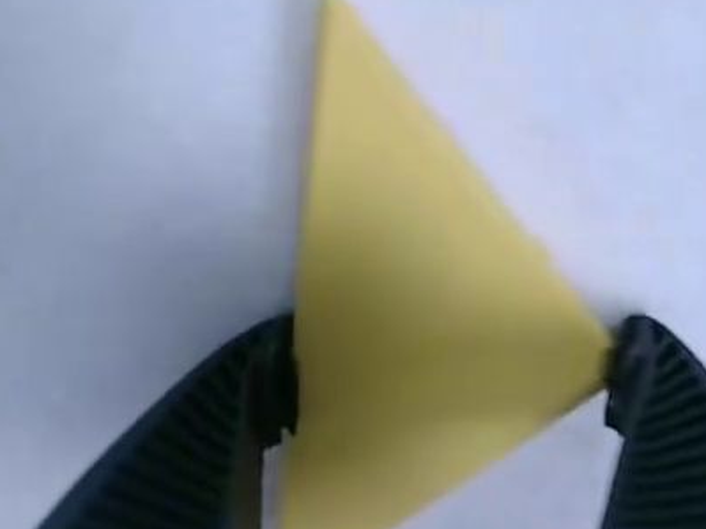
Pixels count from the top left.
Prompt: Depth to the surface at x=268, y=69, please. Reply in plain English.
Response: 11.7 cm, roughly.

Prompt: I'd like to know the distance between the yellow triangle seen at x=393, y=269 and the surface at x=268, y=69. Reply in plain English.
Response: 3.6 cm or so.

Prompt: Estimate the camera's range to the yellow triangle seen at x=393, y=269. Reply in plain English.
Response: Looks like 12.7 cm.

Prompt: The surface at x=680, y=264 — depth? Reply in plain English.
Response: Estimated at 13.7 cm.

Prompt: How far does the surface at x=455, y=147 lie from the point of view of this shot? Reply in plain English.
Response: The camera is 12.2 cm from the surface at x=455, y=147.

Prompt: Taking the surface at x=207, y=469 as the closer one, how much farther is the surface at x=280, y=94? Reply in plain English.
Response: 2.1 cm farther.

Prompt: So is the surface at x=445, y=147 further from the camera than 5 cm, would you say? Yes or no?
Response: Yes.

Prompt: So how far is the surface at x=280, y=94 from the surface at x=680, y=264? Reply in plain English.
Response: Roughly 7.4 cm.

